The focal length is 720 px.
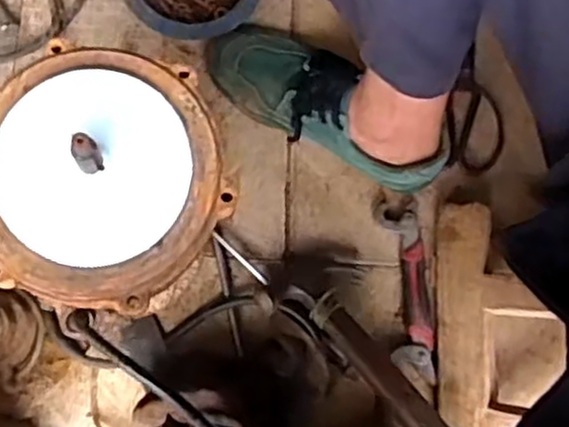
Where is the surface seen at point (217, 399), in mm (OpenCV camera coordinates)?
(-59, 156, 622)

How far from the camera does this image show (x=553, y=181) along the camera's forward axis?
19.06 inches

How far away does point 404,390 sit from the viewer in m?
0.669

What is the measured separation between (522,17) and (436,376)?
1.289 ft

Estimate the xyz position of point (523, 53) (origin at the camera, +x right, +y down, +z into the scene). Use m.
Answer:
(0.149, -0.102, 0.469)

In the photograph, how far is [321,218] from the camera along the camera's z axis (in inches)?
29.61

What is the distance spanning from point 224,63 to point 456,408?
0.398m

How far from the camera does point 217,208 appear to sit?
0.408m

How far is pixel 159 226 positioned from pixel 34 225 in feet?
0.226

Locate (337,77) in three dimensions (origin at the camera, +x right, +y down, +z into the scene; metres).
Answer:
(0.048, -0.126, 0.666)

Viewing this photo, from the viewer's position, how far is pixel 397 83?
0.602 metres

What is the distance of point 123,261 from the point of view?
15.30 inches

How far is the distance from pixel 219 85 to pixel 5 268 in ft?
1.303

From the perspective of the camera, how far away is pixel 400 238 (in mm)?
757

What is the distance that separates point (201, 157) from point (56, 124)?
0.085m

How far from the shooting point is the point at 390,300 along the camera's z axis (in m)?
0.749

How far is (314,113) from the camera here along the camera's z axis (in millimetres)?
684

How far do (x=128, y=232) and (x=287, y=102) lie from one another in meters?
0.336
